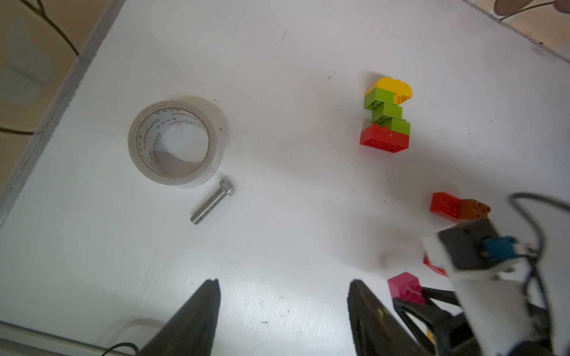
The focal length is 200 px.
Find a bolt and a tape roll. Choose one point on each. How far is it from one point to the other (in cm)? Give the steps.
Bolt: pixel (226, 189), depth ≈ 25.7 cm
Tape roll: pixel (169, 114), depth ≈ 24.7 cm
Gap across the image ≈ 11.2 cm
Depth gap = 25.7 - 24.7 = 1.0 cm
Distance = √(gap across the image² + depth gap²) = √(11.2² + 1.0²) = 11.2 cm
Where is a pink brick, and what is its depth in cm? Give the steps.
Position in the image: (404, 286)
Edge pixels: (390, 294), (420, 286)
Apparent span = √((420 - 390)² + (294 - 286)²) = 31 px
Real span ≈ 3.9 cm
Distance from the camera = focal length × real span / apparent span = 200 × 3.9 / 31 = 25.2 cm
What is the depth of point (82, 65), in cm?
26.4
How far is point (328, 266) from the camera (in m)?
0.291
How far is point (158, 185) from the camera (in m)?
0.263
